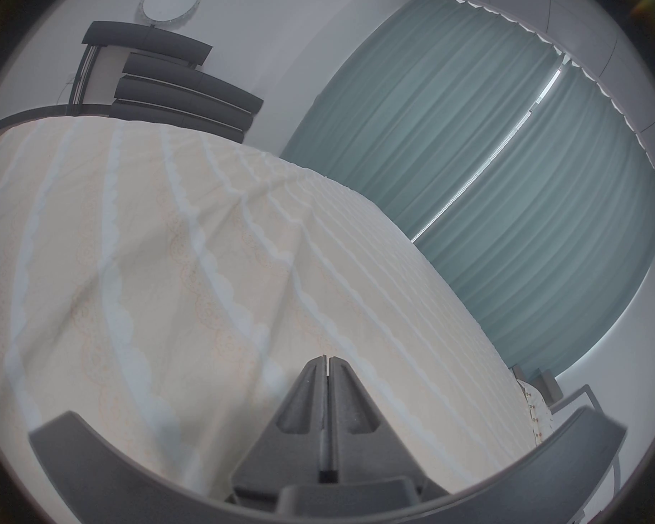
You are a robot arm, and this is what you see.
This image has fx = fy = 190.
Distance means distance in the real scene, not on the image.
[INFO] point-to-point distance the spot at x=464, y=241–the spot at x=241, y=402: 1.426 m
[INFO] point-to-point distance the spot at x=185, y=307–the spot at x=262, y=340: 0.056 m
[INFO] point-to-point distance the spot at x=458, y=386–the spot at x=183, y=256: 0.420 m
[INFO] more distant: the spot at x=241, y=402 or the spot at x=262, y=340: the spot at x=262, y=340
